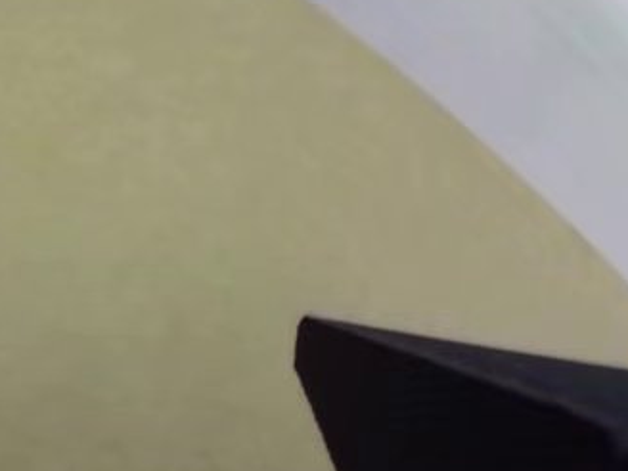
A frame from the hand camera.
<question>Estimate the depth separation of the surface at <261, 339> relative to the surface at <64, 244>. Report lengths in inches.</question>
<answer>1.9 inches</answer>
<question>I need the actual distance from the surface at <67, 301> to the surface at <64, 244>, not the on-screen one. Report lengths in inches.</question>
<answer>1.1 inches</answer>
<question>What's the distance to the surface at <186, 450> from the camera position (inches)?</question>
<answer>11.4 inches</answer>
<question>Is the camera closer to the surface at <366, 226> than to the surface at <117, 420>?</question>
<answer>No</answer>
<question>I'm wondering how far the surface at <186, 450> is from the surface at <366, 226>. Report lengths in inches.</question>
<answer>7.5 inches</answer>
